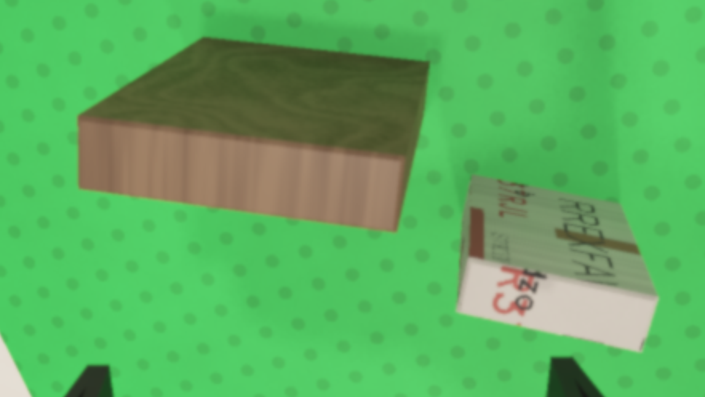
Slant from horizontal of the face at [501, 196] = 90°
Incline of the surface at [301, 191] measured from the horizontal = 0°
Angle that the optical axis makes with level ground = 68°
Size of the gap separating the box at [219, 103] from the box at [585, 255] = 2.0 cm
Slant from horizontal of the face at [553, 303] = 0°
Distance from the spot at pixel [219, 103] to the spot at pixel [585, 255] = 8.7 cm
